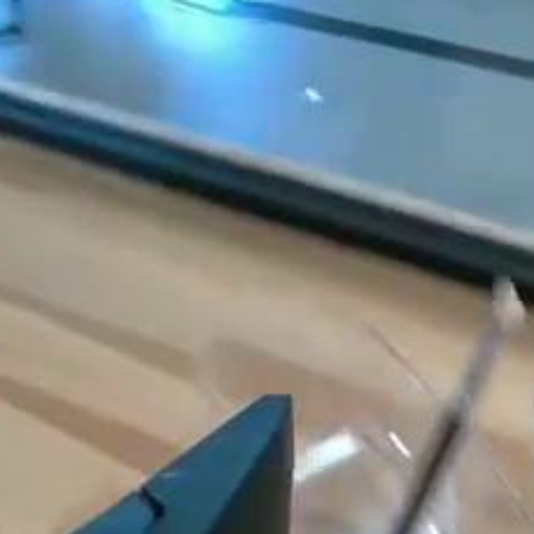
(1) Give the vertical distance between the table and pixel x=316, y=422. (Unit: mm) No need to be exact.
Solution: 0 millimetres
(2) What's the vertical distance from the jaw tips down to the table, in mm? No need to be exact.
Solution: 182 millimetres
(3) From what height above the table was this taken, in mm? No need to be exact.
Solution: 279 millimetres
